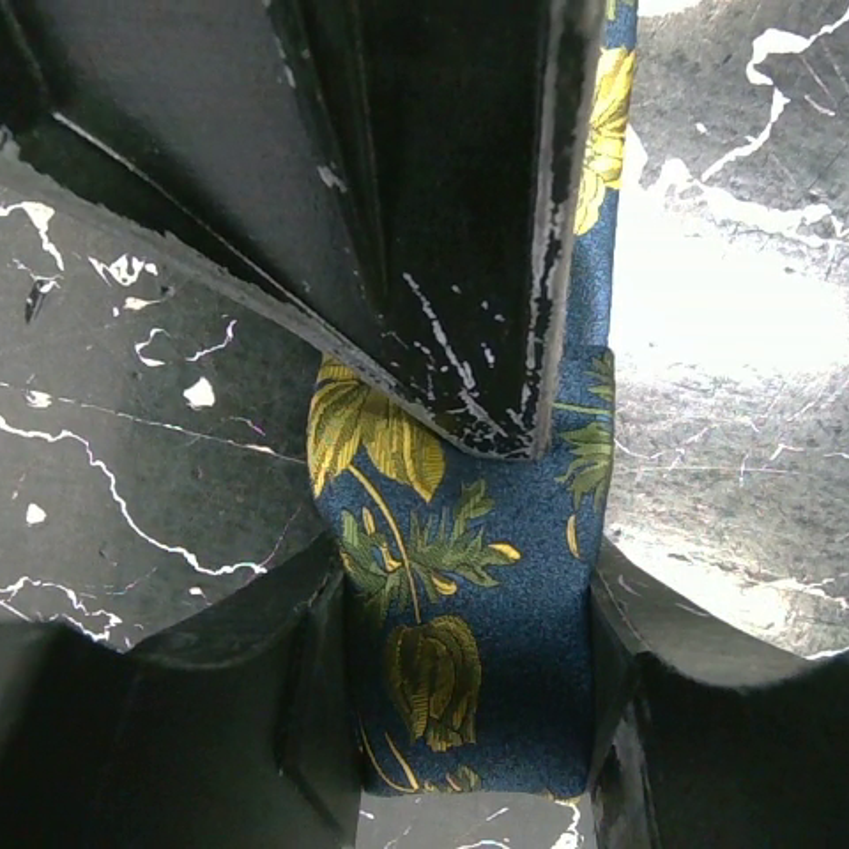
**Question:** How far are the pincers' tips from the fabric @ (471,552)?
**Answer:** 47 millimeters

